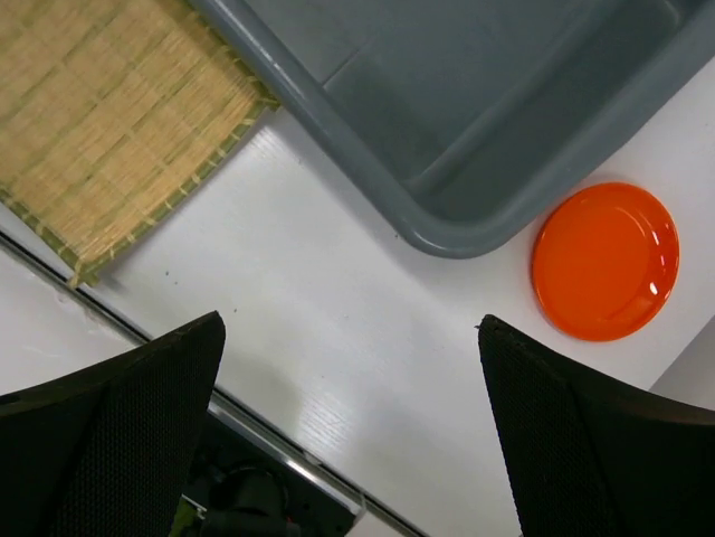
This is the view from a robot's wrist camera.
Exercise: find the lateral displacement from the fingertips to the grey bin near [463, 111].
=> right: 8.8 centimeters
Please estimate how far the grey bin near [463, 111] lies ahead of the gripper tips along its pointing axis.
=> about 27.0 centimeters
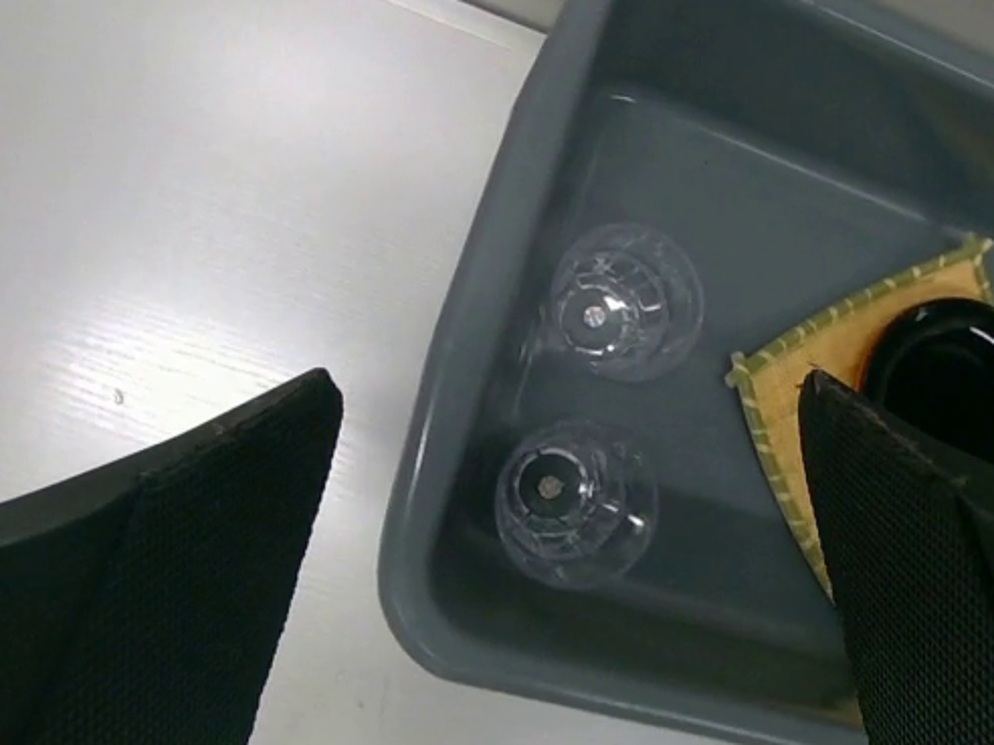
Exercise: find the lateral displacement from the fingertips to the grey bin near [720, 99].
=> right: 8.3 centimeters
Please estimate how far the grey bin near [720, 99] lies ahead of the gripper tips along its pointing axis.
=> about 34.0 centimeters
